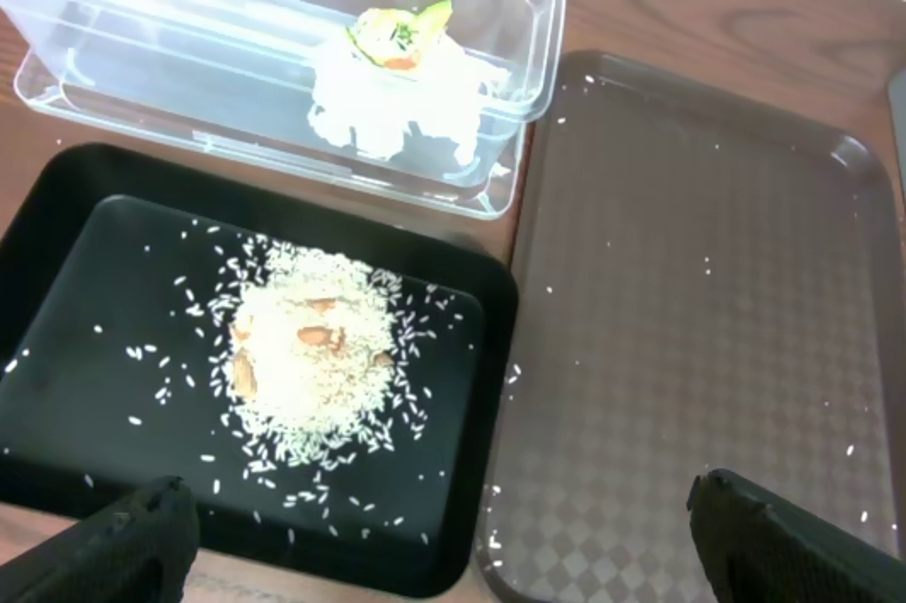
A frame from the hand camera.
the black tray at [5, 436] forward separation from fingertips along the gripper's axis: 15.1 centimetres
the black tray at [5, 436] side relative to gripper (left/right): left
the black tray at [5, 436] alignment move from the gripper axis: 22.2 centimetres to the left and 11.1 centimetres down
